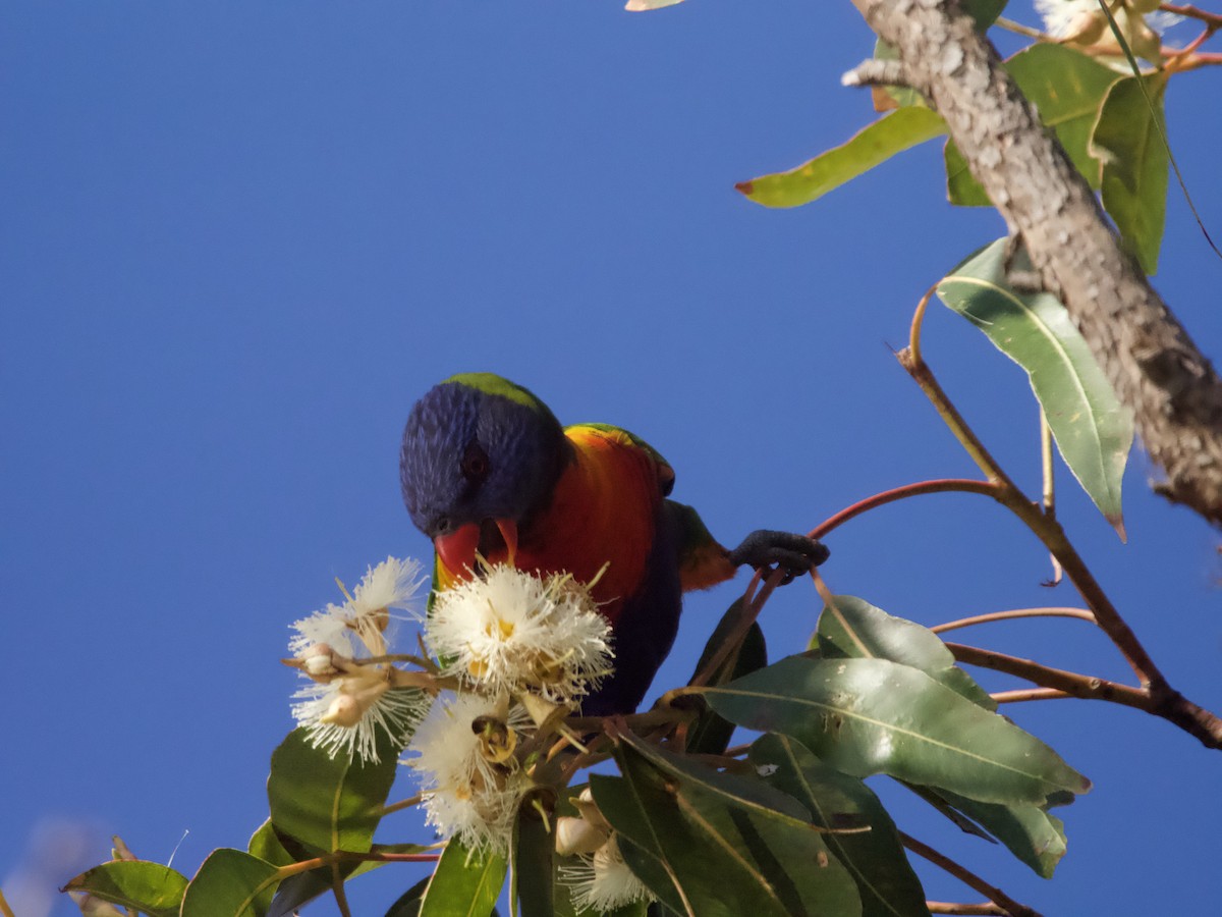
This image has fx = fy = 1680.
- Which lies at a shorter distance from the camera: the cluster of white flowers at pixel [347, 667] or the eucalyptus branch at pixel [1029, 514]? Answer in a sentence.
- Between the cluster of white flowers at pixel [347, 667] and the eucalyptus branch at pixel [1029, 514], the lens is nearest to the cluster of white flowers.
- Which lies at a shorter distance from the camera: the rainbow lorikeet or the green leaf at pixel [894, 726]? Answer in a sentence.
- Between the rainbow lorikeet and the green leaf at pixel [894, 726], the lens is nearest to the green leaf.
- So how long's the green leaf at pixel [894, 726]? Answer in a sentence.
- The maximum extent of the green leaf at pixel [894, 726] is roughly 3.7 inches.
